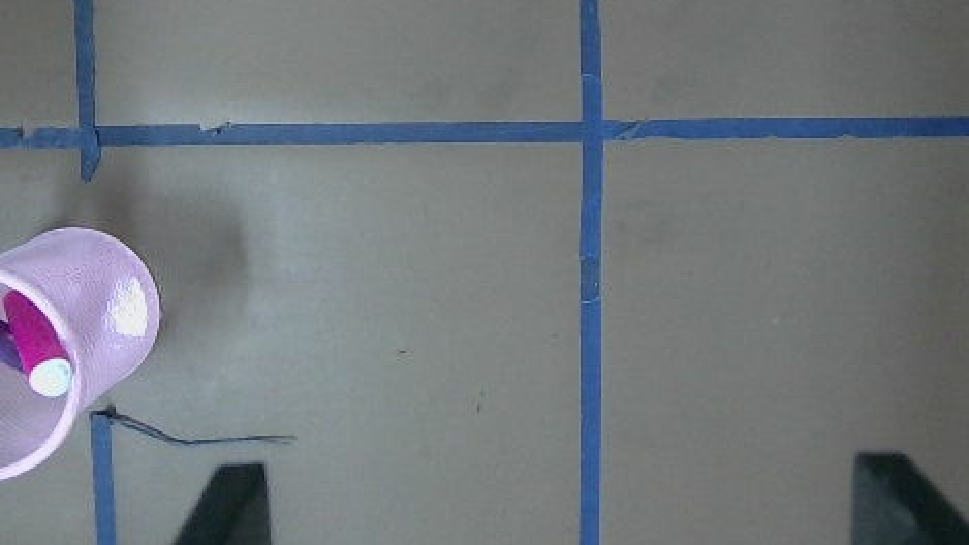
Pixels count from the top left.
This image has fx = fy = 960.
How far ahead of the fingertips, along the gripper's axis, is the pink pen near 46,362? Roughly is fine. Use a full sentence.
Moving straight along its axis, the tool tip reaches the level of the pink pen near 46,362 after 22 cm.
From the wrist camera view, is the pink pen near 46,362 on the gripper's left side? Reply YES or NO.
YES
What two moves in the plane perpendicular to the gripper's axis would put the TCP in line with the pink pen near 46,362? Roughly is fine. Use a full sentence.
To center the pink pen near 46,362 on the tool axis, the gripper moves 19 cm left and 6 cm down.
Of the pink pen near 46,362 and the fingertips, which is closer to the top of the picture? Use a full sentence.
The pink pen near 46,362 is closer to the top edge than the fingertips.
